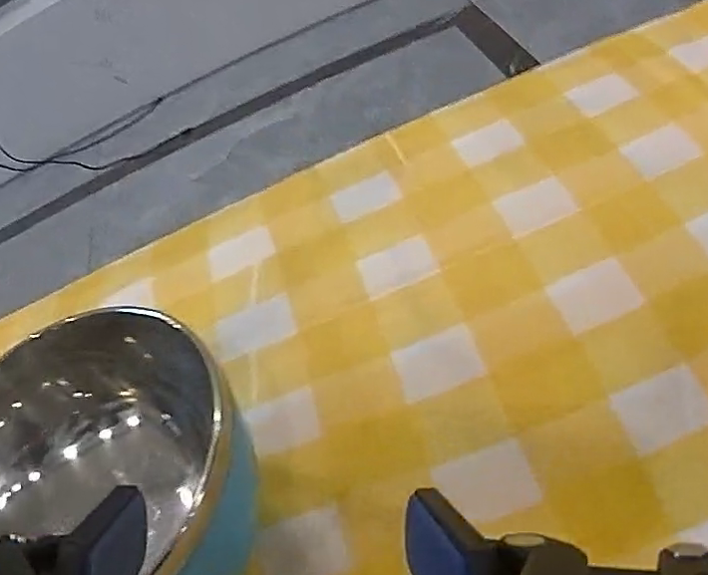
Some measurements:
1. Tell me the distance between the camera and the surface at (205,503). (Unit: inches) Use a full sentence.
Measured from the camera, the surface at (205,503) is 7.1 inches away.
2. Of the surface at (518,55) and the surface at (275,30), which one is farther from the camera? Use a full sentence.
Of the surface at (275,30) and the surface at (518,55), the more distant from the viewpoint is the surface at (275,30).
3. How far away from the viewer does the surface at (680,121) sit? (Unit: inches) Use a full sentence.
The surface at (680,121) appears at a camera distance of 12.4 inches.
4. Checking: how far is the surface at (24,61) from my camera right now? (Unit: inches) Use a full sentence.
The range from the camera to the surface at (24,61) is 53.9 inches.
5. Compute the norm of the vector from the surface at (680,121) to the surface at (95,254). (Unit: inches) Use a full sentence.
As the crow flies, the surface at (680,121) to the surface at (95,254) is 41.2 inches.
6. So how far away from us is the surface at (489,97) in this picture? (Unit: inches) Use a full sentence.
The photo places the surface at (489,97) at a depth of 14.9 inches.
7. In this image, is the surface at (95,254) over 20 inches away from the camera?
Yes.
